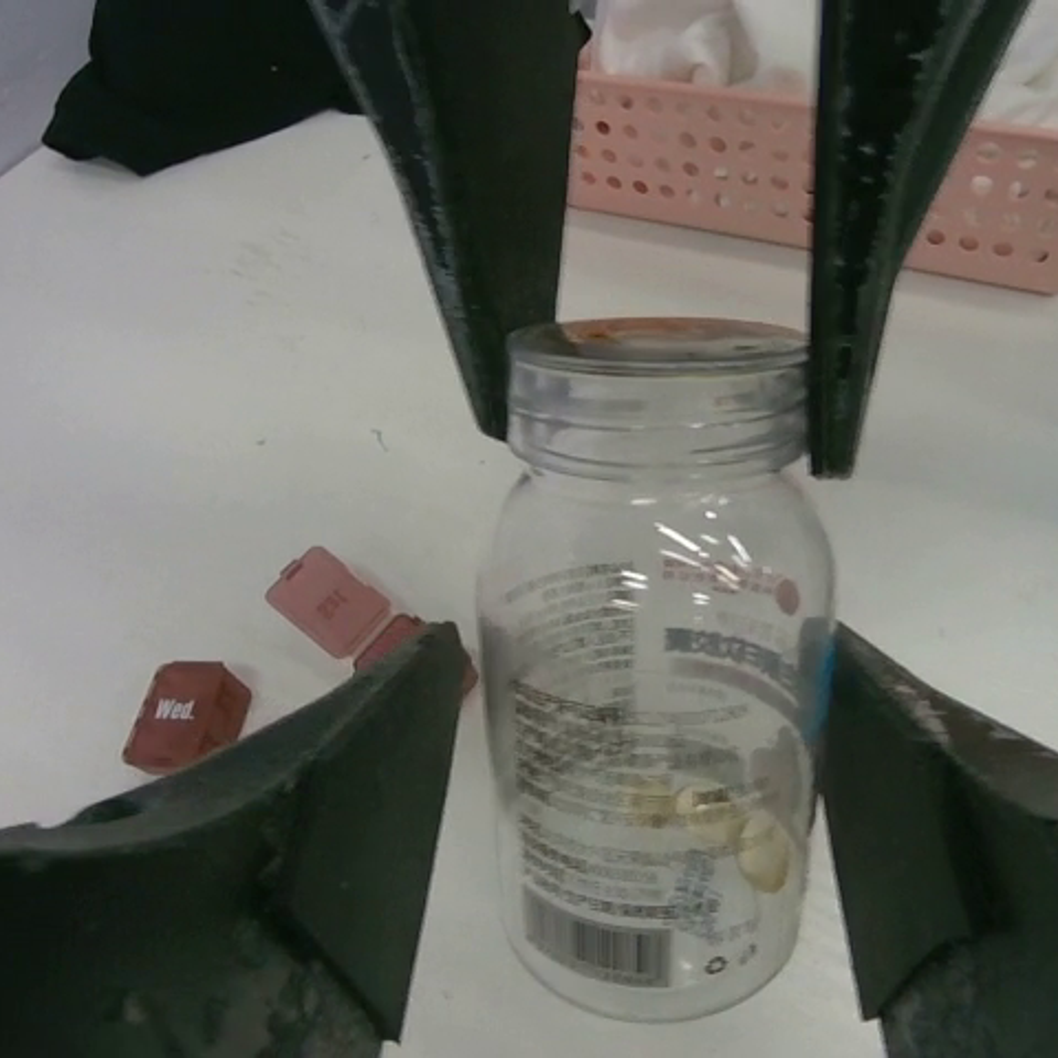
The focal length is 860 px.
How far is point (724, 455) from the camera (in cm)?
9.8
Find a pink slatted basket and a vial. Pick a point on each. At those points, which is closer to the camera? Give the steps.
Pink slatted basket: at (715, 159), depth ≈ 40.4 cm
Vial: at (657, 574), depth ≈ 10.0 cm
Depths: 10.0 < 40.4
Closer: vial
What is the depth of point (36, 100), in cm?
60.8
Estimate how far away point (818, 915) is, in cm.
26.1
